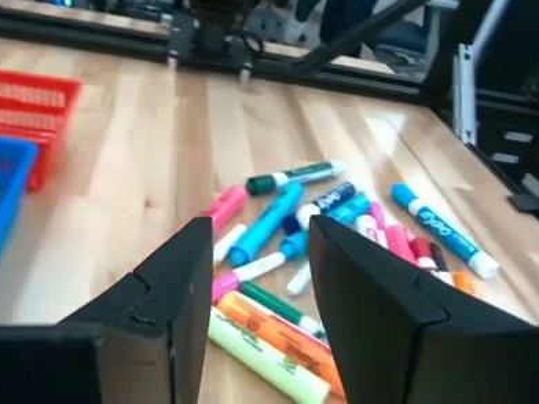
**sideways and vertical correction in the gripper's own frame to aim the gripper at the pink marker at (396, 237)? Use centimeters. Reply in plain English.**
The sideways and vertical offset from the gripper's axis to the pink marker at (396, 237) is 13.7 cm right and 13.7 cm down.

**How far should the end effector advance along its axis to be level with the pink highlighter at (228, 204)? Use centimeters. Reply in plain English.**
The remaining forward travel before the fingers are even with the pink highlighter at (228, 204) is 24.5 cm.

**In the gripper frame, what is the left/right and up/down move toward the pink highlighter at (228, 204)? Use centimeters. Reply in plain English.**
Aligning the claw with the pink highlighter at (228, 204) in the end effector's frame takes 0.7 cm left and 10.7 cm down.

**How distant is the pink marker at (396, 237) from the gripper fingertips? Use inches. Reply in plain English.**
The gap between the jaw tips and the pink marker at (396, 237) is about 12.2 in.

